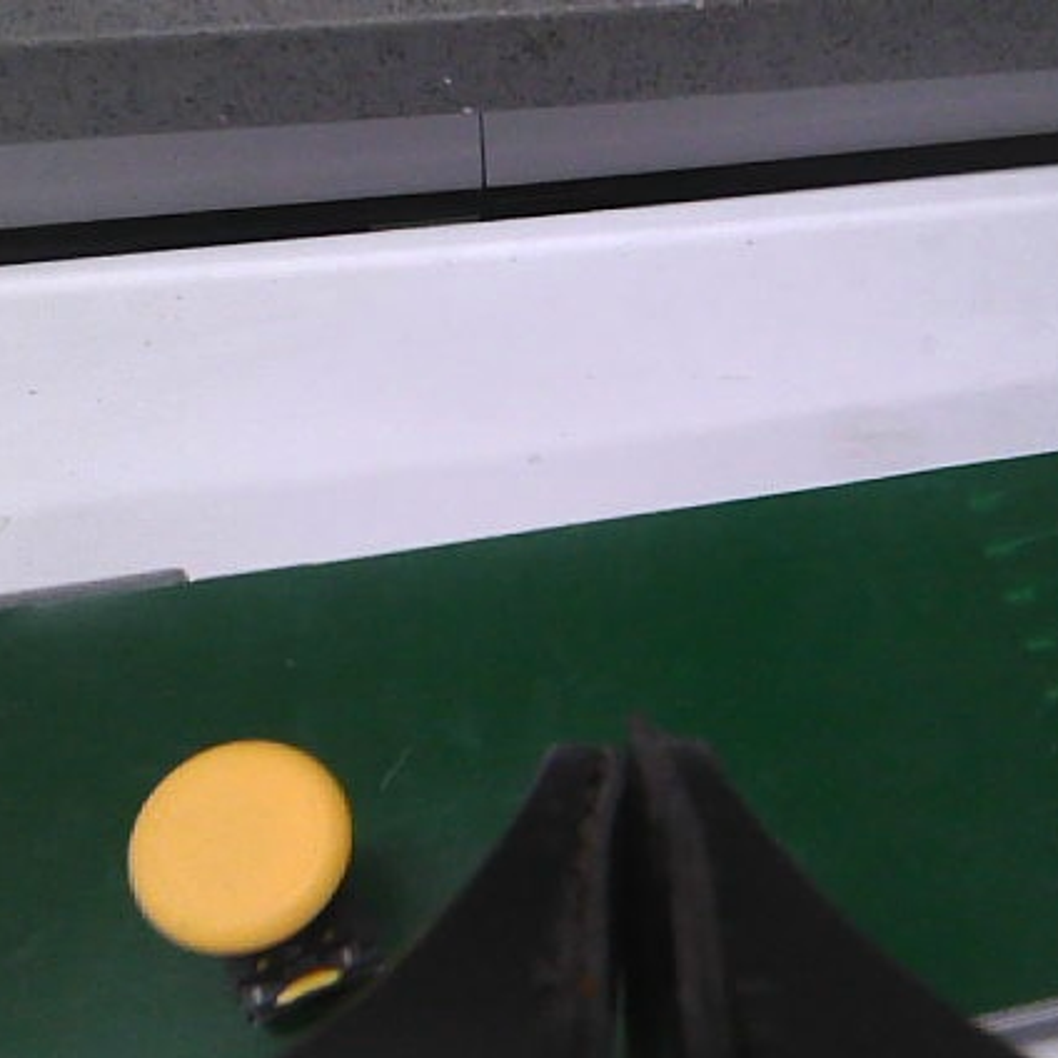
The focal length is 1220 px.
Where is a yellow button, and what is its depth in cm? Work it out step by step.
Pixel: (243, 834)
Opposite edges: (167, 775), (310, 918)
Size in the image = sqrt((310 - 167)**2 + (918 - 775)**2) = 202 px
Physical size ~ 3.9 cm
Depth = focal length * physical size / size in the image = 1220 * 3.9 / 202 = 23.6 cm
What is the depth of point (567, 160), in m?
0.478
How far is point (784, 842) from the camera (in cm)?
30.0
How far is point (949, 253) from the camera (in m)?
0.493
